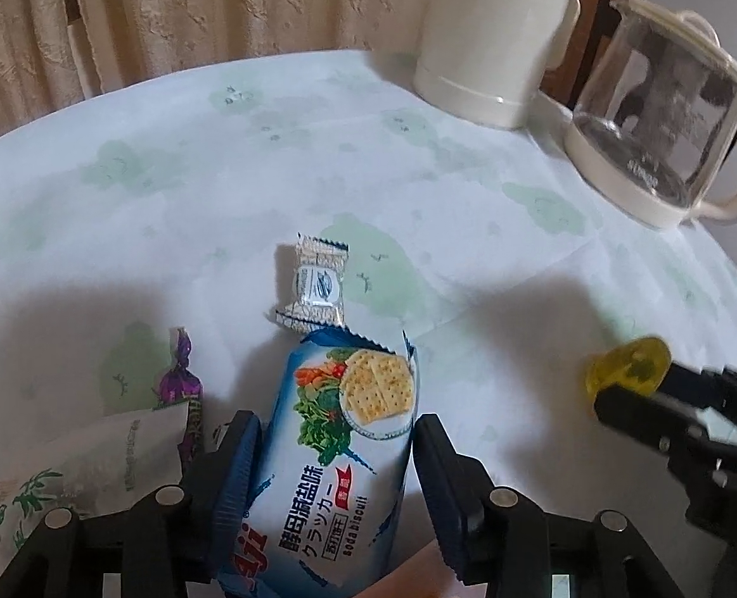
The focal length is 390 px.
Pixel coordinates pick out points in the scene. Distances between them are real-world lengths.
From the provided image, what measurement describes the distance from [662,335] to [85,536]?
0.968 ft

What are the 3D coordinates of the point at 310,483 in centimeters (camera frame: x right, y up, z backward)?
(-1.5, -5.0, -9.5)

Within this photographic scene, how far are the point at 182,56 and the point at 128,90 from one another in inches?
17.96

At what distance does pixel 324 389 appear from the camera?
11.3 cm

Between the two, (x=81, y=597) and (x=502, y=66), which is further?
(x=502, y=66)

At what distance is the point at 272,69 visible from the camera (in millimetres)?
306

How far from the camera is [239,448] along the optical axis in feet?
0.30

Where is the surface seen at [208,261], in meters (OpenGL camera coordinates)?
(-0.079, 0.020, -0.181)

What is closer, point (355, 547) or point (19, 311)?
point (355, 547)

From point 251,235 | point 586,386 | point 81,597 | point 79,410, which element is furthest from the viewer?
point 251,235

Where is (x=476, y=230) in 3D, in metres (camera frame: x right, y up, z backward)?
(0.065, 0.041, -0.225)

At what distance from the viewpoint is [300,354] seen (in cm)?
12.3

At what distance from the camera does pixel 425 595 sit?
8.0 cm

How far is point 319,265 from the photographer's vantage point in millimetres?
169

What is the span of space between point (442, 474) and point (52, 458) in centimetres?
12.6

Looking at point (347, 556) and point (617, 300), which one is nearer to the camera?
point (347, 556)

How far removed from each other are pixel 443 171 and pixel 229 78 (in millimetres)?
203

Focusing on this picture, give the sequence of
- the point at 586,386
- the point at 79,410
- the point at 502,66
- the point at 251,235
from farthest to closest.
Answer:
1. the point at 502,66
2. the point at 251,235
3. the point at 586,386
4. the point at 79,410

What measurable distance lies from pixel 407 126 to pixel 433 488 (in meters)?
0.28

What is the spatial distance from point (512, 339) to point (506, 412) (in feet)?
0.13

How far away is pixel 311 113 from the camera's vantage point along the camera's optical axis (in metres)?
0.28

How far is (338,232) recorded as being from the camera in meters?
0.20

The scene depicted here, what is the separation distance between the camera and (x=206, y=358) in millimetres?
150
